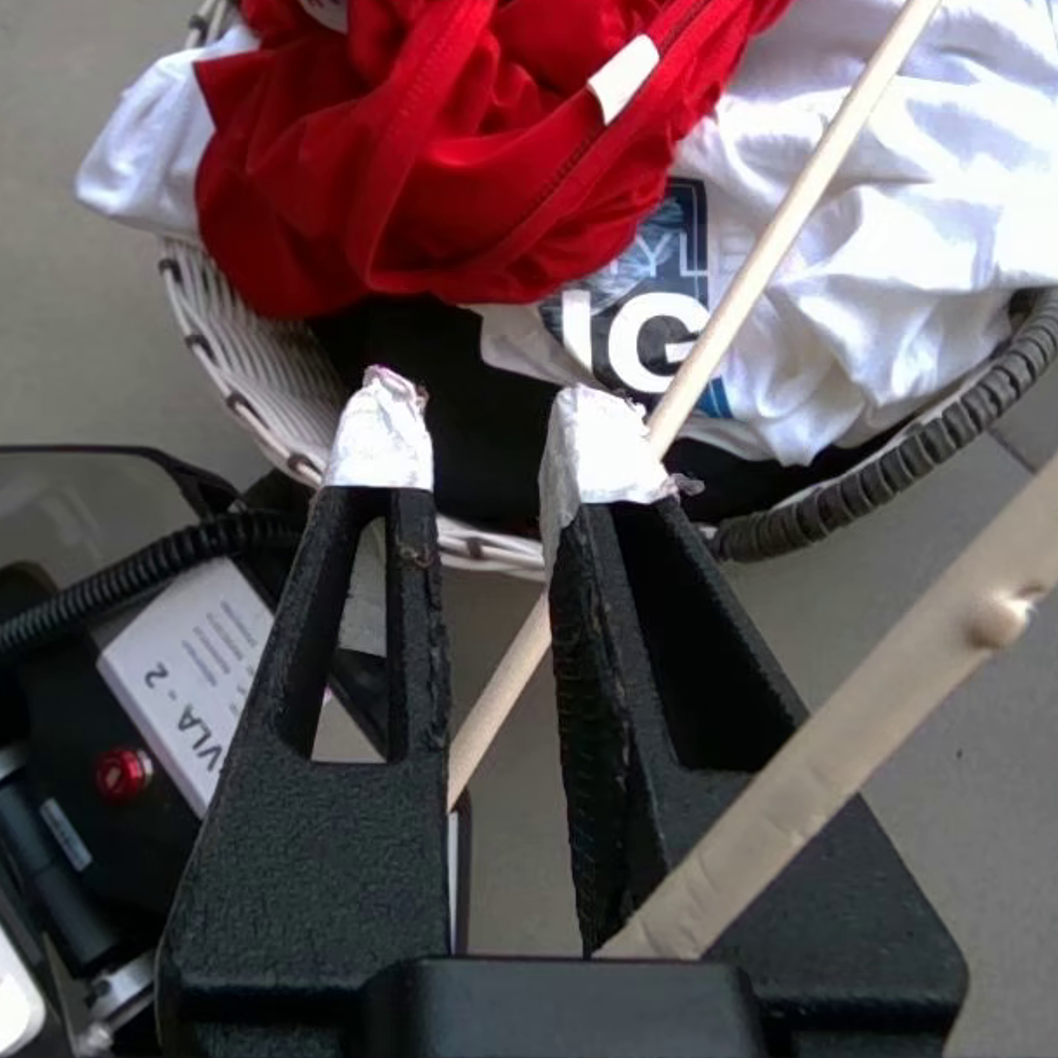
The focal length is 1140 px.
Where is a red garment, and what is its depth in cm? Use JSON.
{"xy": [422, 170], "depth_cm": 37.5}
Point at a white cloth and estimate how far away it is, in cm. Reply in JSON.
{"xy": [1046, 158], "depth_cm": 35.1}
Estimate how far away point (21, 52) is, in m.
0.98
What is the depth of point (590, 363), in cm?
41.9
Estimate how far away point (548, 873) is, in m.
0.73
